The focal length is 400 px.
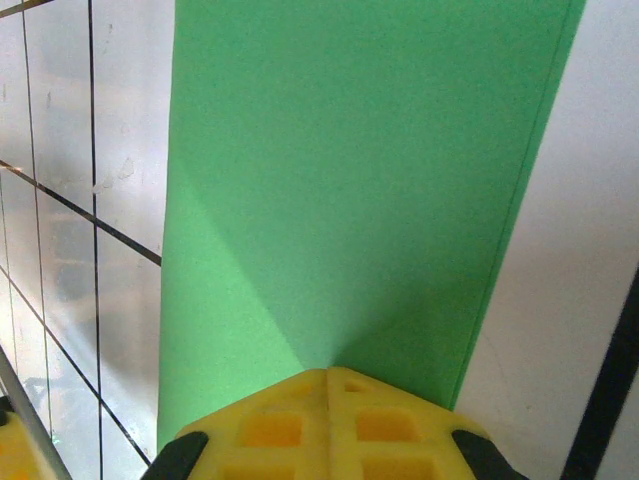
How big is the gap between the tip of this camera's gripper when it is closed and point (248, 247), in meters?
0.04

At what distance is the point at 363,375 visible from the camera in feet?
0.28

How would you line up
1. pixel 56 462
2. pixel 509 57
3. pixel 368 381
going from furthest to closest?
pixel 56 462, pixel 368 381, pixel 509 57

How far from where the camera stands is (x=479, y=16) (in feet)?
0.20

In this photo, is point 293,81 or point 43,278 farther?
point 43,278

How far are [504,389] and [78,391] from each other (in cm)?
26.0

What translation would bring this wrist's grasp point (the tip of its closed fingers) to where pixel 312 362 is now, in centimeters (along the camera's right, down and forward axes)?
(-0.4, -0.5, 0.5)

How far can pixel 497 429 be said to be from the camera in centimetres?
7.0

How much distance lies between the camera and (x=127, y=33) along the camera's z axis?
14.4 cm

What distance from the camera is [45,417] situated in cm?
31.0

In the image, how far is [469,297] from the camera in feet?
0.23

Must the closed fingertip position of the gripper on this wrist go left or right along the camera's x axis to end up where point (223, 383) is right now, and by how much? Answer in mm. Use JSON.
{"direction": "left", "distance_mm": 33}

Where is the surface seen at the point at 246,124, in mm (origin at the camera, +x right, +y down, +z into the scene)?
(-19, -31, 103)

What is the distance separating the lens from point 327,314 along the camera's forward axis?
0.09 metres

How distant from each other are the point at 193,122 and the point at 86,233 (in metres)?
0.12

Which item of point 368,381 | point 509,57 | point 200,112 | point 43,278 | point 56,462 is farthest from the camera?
point 56,462

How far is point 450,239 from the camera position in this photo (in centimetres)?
7.1

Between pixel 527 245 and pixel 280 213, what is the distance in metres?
0.06

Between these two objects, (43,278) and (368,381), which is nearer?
(368,381)

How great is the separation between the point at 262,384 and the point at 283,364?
0.01 meters

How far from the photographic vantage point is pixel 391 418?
71mm

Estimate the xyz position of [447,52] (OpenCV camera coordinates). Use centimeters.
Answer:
(2.2, -3.3, 6.7)

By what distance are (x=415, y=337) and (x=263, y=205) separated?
0.05 meters

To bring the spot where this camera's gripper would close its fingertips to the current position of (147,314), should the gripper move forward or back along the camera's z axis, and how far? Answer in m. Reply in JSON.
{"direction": "forward", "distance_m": 0.068}

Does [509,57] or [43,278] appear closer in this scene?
[509,57]

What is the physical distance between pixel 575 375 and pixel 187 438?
2.44 inches

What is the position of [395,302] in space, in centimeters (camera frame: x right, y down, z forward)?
(1.6, 1.2, 8.0)
